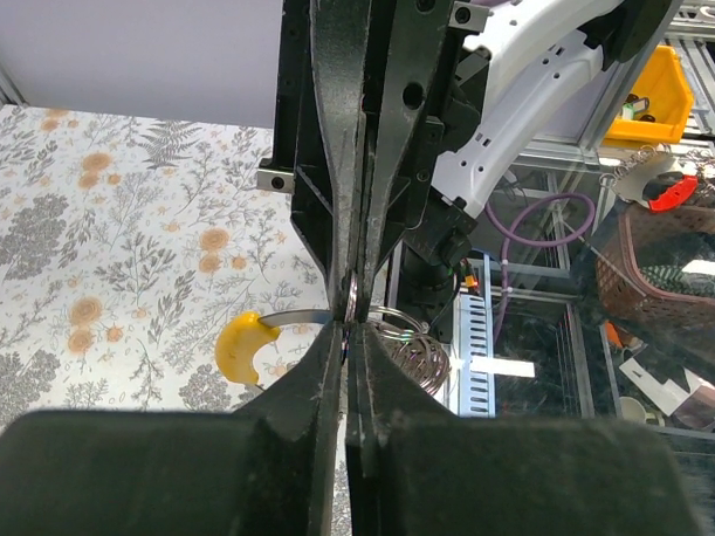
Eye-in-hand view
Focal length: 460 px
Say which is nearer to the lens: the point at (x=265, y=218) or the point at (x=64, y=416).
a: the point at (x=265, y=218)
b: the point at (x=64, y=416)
b
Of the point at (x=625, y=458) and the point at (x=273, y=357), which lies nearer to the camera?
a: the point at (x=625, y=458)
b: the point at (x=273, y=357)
a
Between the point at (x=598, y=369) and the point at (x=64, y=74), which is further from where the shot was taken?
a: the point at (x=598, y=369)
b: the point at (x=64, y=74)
b
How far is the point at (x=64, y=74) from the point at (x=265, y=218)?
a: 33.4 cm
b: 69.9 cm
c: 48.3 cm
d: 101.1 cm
c
